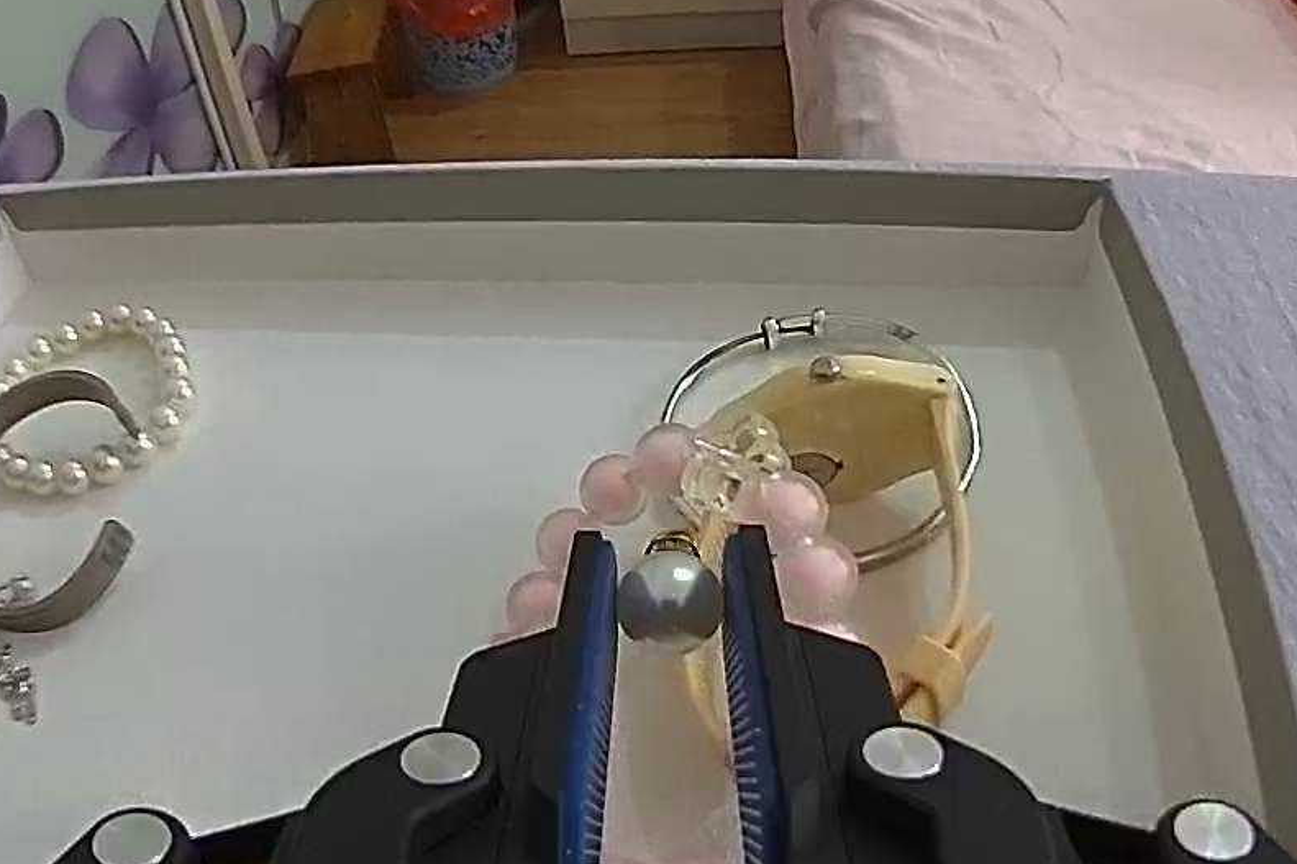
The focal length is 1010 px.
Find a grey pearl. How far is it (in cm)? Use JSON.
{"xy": [669, 600], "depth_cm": 11.8}
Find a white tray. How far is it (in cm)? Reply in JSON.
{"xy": [510, 245], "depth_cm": 26.0}
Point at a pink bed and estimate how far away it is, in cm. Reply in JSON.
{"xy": [1084, 15], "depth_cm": 103.7}
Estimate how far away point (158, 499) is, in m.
0.22
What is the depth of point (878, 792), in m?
0.07
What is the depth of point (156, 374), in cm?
24.4
